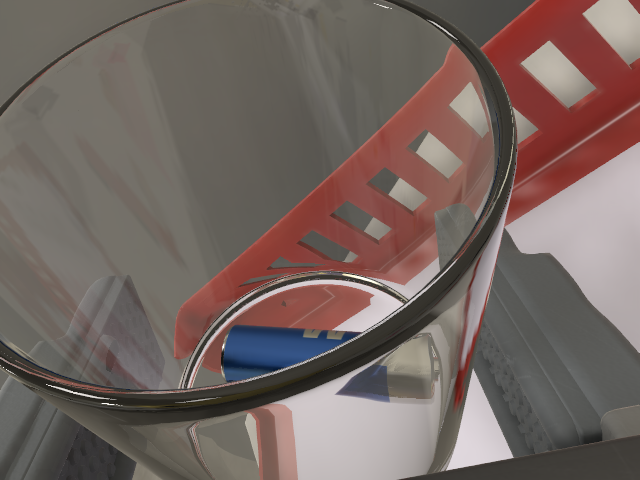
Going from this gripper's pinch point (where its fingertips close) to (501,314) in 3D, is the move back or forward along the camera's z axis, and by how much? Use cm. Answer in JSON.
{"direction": "back", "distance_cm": 4.9}

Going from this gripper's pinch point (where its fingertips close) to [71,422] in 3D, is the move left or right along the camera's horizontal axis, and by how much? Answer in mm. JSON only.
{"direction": "left", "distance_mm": 36}

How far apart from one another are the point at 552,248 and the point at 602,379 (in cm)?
15.0

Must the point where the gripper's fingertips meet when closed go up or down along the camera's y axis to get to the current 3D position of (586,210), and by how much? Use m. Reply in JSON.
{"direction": "up", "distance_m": 0.023}

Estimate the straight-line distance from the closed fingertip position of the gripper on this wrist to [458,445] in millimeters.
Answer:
113

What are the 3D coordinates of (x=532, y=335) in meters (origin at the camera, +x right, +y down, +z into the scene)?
(0.034, 0.015, 0.097)

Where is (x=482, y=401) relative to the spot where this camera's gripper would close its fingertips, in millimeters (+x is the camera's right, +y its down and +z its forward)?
(67, 47, 71)

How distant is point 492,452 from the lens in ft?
0.700

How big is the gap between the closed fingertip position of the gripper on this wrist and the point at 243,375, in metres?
0.026

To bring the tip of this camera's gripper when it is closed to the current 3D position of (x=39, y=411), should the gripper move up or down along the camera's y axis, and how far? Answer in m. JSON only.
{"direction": "down", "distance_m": 0.017}

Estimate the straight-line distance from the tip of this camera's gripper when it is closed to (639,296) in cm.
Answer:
11.6

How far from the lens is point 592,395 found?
0.082 metres

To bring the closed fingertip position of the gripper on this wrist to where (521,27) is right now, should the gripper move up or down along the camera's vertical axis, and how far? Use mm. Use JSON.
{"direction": "up", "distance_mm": 81}

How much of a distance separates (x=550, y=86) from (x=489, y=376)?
17.9 cm

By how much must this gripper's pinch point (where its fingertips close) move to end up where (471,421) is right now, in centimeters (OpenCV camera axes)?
(6.3, 5.5, 7.2)

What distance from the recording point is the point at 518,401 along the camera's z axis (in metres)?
0.105

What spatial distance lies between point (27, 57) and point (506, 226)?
0.876ft

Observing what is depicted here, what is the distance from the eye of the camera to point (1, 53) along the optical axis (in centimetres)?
32.5

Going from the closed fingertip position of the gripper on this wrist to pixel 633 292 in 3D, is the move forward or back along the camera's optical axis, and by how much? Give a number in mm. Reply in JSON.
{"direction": "forward", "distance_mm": 43}

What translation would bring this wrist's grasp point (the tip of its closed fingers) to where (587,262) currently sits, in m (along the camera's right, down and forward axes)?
(0.100, -0.005, 0.059)
